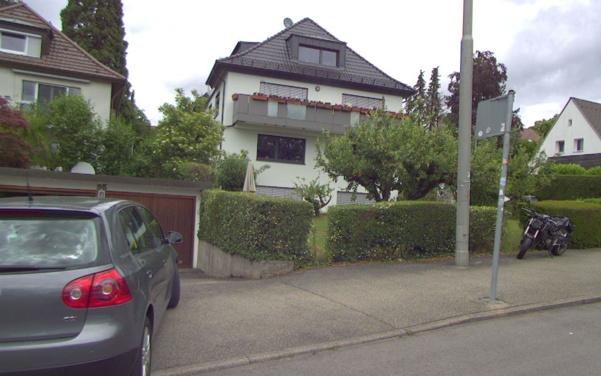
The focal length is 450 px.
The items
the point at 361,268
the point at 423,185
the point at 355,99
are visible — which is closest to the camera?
the point at 361,268

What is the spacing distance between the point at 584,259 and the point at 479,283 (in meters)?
4.45

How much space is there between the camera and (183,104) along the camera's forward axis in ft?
58.4

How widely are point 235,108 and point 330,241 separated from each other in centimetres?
1461

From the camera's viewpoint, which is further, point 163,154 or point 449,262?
point 163,154

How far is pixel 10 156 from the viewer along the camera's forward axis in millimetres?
12749

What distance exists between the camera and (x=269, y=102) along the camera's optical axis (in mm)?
23101

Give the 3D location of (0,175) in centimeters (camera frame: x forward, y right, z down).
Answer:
(1087, -746, -31)

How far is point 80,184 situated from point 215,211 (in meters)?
4.00

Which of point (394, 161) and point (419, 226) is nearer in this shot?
point (419, 226)

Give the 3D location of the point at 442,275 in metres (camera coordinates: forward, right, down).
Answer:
(7.80, 2.47, 1.46)

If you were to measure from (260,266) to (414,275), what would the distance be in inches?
111

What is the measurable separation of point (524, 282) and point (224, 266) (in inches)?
242

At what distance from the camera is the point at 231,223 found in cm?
959

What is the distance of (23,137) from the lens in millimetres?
15253

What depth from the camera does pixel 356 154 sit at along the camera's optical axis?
1473 cm

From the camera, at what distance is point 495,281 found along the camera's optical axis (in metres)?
7.36

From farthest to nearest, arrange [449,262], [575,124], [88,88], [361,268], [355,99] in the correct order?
[575,124], [355,99], [88,88], [449,262], [361,268]

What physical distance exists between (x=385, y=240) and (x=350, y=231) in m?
0.95

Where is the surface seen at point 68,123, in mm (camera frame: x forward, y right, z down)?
(16695, -8816, -2343)

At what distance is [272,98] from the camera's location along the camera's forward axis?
2311 centimetres

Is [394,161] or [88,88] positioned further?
[88,88]

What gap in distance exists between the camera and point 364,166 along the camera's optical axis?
1386cm
